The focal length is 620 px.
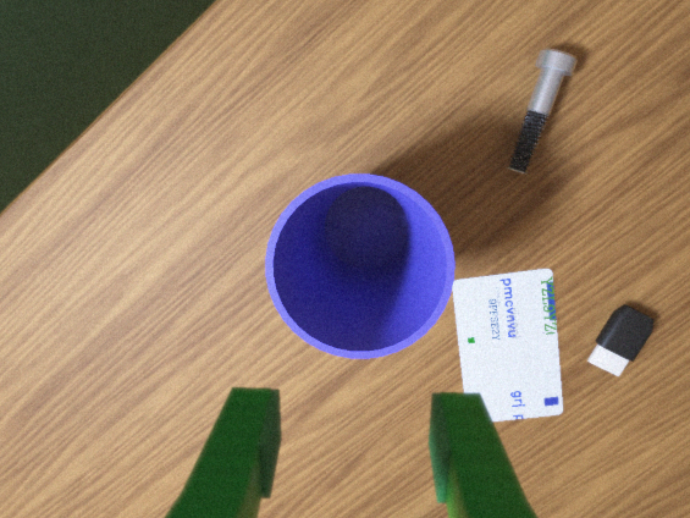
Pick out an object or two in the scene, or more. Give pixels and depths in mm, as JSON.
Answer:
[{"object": "bolt", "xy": [541, 103], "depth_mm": 301}, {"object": "cup", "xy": [359, 265], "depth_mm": 335}, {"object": "plug", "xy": [622, 339], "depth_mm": 328}, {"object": "card", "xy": [509, 342], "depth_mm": 342}]

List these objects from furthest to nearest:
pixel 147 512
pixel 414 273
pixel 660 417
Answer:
pixel 147 512
pixel 660 417
pixel 414 273

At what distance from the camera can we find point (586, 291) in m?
0.334

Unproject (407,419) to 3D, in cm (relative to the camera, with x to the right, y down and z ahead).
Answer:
(3.6, 9.3, 35.6)

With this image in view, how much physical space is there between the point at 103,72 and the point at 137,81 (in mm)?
697

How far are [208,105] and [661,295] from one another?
10.34 inches

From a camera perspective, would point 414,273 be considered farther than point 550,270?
No

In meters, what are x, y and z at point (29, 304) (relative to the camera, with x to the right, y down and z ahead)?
(-0.181, 0.026, 0.355)

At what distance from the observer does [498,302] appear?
33.8 centimetres

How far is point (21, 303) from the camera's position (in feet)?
1.164

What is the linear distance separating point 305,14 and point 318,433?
0.758 feet

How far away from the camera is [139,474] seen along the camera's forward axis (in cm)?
37.4

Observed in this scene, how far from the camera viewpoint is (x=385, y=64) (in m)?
0.316

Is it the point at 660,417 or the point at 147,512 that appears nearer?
the point at 660,417

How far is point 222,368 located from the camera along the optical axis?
35.6 centimetres

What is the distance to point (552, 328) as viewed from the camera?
1.112 ft

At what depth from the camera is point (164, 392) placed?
1.186 ft

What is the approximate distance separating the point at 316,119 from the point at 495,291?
0.437 feet
